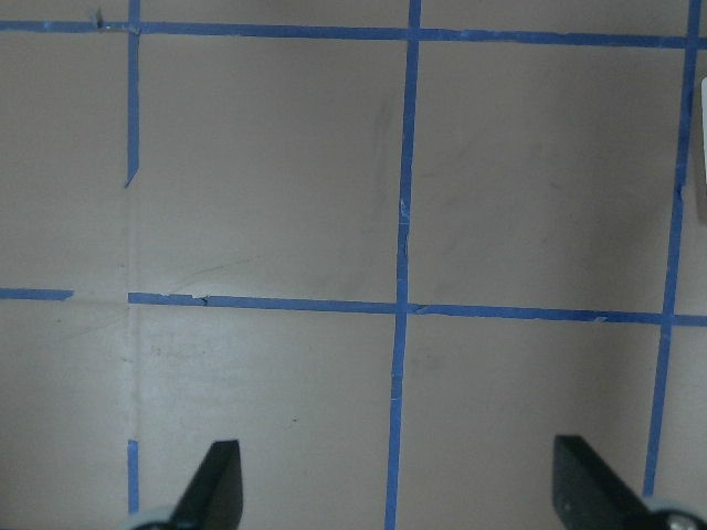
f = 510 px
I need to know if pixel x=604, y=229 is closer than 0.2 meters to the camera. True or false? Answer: False
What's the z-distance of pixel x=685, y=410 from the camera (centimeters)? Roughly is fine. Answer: The camera is 47 centimeters from pixel x=685, y=410.
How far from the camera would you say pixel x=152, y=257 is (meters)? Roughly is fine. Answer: 0.47 meters from the camera.
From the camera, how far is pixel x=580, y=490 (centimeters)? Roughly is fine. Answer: It's roughly 13 centimeters from the lens.
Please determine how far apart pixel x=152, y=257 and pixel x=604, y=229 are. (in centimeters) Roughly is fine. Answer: roughly 40 centimeters
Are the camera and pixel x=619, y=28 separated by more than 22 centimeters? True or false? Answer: True
